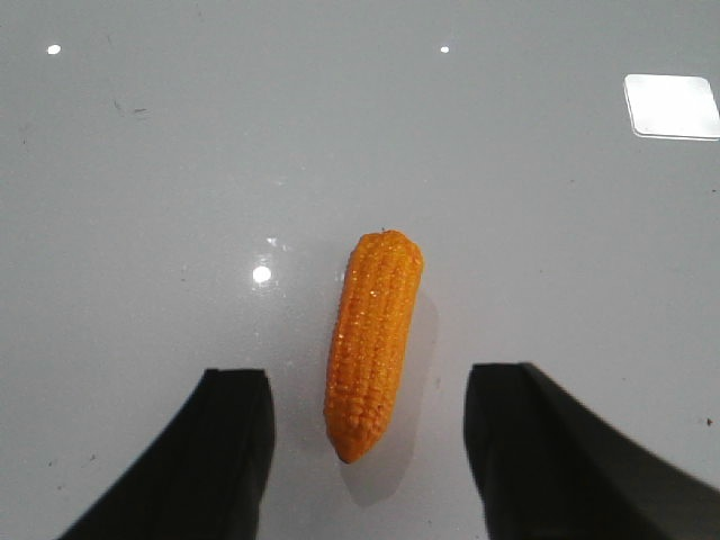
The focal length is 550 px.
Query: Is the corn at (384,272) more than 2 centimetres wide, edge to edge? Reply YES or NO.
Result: YES.
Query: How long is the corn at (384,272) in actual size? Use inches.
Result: I'd guess 5.3 inches.
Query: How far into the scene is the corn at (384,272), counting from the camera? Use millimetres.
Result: It's about 321 millimetres away.
